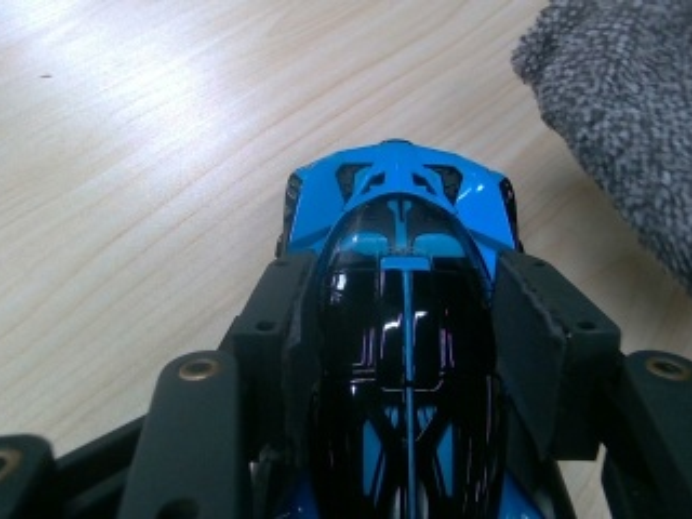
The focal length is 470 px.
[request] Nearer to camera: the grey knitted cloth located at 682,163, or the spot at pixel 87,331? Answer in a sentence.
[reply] Between the grey knitted cloth located at 682,163 and the spot at pixel 87,331, the one more in the foreground is the grey knitted cloth located at 682,163.
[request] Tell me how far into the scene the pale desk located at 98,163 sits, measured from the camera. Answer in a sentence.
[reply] Along the camera's viewing axis, the pale desk located at 98,163 is 7.0 inches out.
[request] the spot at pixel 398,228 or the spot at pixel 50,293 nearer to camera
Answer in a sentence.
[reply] When the spot at pixel 398,228 and the spot at pixel 50,293 are compared by distance to the camera, the closer is the spot at pixel 398,228.
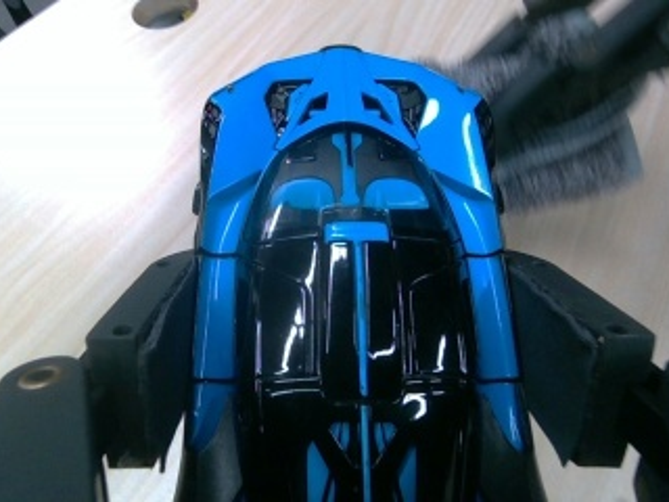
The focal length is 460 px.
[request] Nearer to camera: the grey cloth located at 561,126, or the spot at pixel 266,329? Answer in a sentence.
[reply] Between the grey cloth located at 561,126 and the spot at pixel 266,329, the one more in the foreground is the spot at pixel 266,329.
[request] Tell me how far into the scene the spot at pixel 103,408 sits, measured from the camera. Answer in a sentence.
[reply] Along the camera's viewing axis, the spot at pixel 103,408 is 2.3 inches out.
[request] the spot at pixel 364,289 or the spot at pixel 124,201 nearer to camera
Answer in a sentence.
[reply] When the spot at pixel 364,289 and the spot at pixel 124,201 are compared by distance to the camera, the closer is the spot at pixel 364,289.
